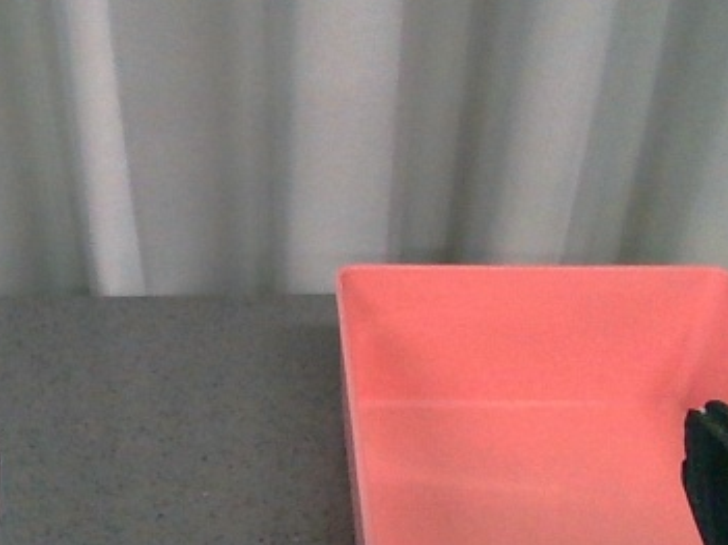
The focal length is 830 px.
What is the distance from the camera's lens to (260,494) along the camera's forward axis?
19.36 inches

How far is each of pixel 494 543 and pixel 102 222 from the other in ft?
1.229

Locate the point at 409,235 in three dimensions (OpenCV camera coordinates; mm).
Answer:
(36, -32, 702)

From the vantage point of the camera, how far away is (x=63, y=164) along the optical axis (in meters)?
0.642

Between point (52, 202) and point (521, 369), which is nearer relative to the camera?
point (521, 369)

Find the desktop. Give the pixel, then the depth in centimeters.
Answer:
(113, 444), 51.7 centimeters

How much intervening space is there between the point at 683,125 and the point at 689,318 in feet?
0.654

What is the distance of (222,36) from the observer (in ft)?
1.947

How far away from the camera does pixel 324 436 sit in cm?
53.9

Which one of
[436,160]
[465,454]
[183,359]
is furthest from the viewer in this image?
[436,160]

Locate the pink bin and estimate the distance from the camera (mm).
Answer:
[567, 463], 534 mm

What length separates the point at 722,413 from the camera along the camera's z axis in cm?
10.2

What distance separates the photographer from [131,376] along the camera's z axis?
0.577 metres

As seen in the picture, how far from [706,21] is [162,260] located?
0.452 metres

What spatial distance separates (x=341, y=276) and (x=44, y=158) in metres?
0.291

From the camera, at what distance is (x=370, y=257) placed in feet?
2.250

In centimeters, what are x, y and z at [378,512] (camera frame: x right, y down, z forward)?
(0.7, 13.8, 48.4)

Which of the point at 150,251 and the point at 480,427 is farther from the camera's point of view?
the point at 150,251

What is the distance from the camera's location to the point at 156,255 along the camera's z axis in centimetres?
65.6
